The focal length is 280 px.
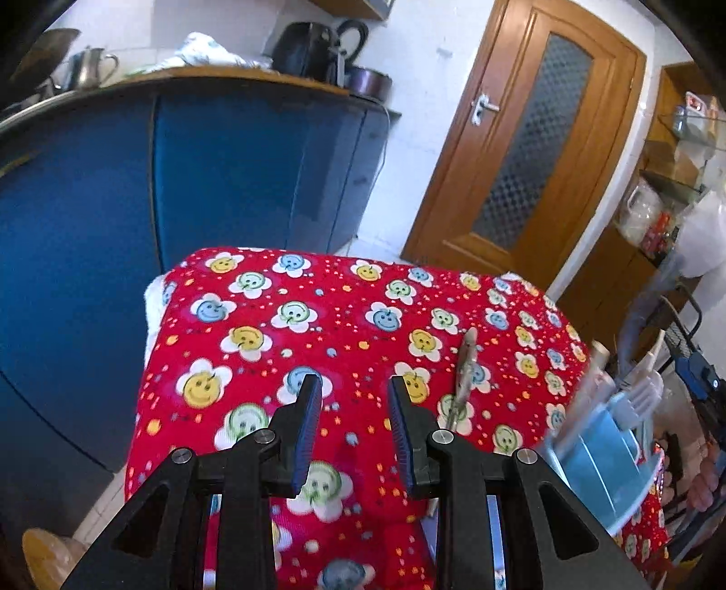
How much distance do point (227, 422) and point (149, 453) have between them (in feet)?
0.191

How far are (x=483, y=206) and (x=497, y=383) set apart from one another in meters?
1.280

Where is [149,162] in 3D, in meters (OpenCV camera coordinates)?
(-0.319, -0.228, 0.297)

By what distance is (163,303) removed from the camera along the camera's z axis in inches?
10.02

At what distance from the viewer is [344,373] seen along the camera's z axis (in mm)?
212

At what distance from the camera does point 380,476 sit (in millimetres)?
158

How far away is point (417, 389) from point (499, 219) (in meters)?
1.356

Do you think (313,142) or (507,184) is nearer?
(313,142)

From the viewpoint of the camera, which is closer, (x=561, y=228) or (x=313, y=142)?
(x=313, y=142)

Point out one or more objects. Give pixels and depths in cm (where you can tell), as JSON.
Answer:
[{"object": "red cloth", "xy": [272, 345], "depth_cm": 21.3}, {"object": "single metal utensil", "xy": [464, 377], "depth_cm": 23.0}, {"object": "pale blue utensil holder", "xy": [599, 454]}]

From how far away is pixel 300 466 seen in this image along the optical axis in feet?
0.236

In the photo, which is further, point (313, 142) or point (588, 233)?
point (588, 233)

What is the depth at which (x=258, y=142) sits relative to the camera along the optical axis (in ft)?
1.668

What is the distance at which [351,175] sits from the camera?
3.594 ft

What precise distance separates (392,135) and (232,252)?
1.301m

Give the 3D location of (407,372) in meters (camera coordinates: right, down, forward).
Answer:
(0.043, 0.052, 0.229)

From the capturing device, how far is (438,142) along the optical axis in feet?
3.840

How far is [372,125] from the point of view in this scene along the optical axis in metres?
0.984
